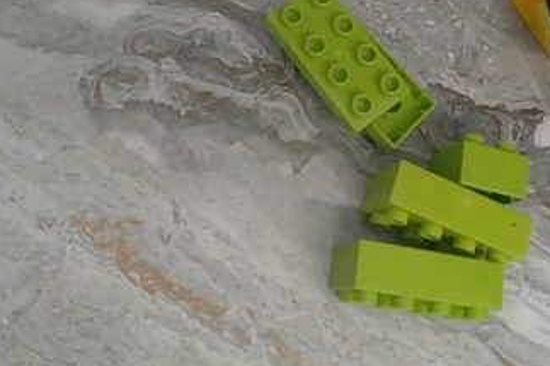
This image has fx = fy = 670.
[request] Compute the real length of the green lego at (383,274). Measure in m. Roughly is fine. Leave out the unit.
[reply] 0.07
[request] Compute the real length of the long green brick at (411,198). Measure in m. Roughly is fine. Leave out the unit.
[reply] 0.07
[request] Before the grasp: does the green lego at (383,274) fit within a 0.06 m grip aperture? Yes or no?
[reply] yes
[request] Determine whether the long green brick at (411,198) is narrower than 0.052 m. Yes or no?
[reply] yes
